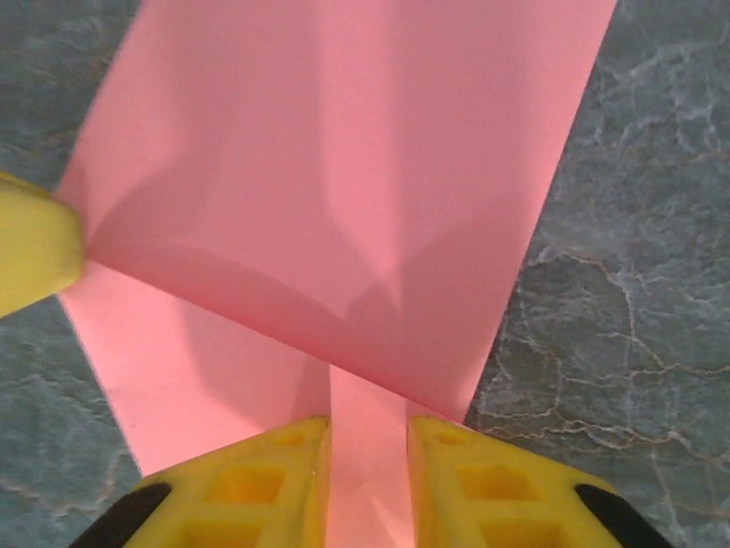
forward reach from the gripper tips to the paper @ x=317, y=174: 4.2 centimeters
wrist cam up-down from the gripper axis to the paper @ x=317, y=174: Up 4.5 centimeters
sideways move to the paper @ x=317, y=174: Left 1.3 centimeters
